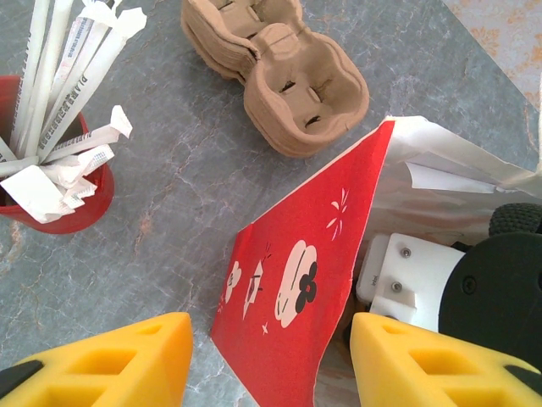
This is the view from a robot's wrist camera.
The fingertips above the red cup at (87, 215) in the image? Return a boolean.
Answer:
False.
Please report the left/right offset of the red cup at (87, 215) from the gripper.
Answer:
16.4 centimeters left to line up with the red cup at (87, 215).
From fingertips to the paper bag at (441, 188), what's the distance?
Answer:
10.5 centimeters away.
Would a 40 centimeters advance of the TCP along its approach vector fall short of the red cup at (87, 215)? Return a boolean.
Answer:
false
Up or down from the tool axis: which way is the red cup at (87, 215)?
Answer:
In the gripper's frame, the vertical direction toward the red cup at (87, 215) is down.
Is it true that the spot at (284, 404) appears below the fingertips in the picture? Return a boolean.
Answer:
True.
